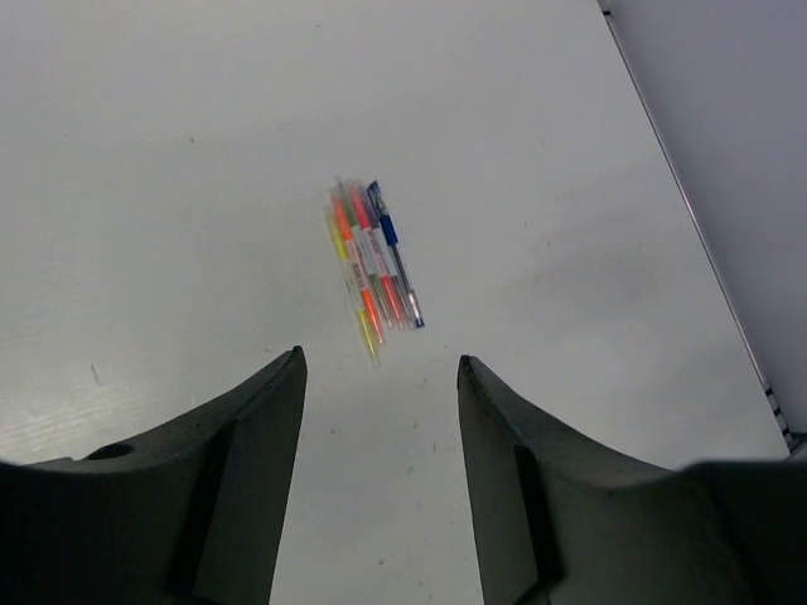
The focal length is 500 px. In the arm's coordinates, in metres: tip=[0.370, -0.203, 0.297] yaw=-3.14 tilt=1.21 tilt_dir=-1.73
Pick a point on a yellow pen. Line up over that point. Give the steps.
Yellow pen: pixel (343, 259)
Where the gripper would land: (251, 420)
Error right in the image: about 0.067 m
Error up in the image: about 0.149 m
Image right, in the arm's axes = (cos(yaw), sin(yaw)) = (cos(-3.14), sin(-3.14)) = (-1.000, -0.002)
Image up, in the arm's axes = (-sin(yaw), cos(yaw)) = (0.002, -1.000)
Move = error right * image right + error up * image up = 0.067 * (-1.000, -0.002) + 0.149 * (0.002, -1.000) = (-0.067, -0.149) m
New position = tip + move = (0.370, -0.203) + (-0.067, -0.149) = (0.303, -0.352) m
Length of the move = sqrt((-0.067)^2 + (-0.149)^2) = 0.163 m
Lined up to begin with (within 0.02 m)? 0.163 >= 0.02, so no
